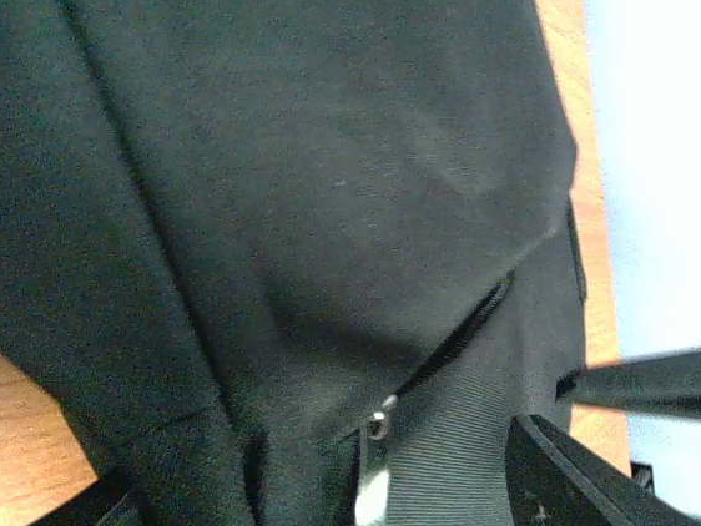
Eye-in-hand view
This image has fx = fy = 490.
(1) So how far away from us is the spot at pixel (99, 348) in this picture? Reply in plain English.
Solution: The spot at pixel (99, 348) lies at roughly 9.0 centimetres from the camera.
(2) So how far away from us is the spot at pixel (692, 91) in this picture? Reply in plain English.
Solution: The spot at pixel (692, 91) lies at roughly 58.5 centimetres from the camera.
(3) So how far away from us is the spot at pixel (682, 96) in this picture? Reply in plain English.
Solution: The spot at pixel (682, 96) lies at roughly 59.2 centimetres from the camera.
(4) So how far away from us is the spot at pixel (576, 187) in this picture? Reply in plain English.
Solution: The spot at pixel (576, 187) lies at roughly 50.2 centimetres from the camera.
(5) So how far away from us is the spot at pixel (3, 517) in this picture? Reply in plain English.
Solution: The spot at pixel (3, 517) lies at roughly 12.6 centimetres from the camera.
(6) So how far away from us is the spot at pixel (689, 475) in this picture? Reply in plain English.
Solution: The spot at pixel (689, 475) lies at roughly 59.1 centimetres from the camera.
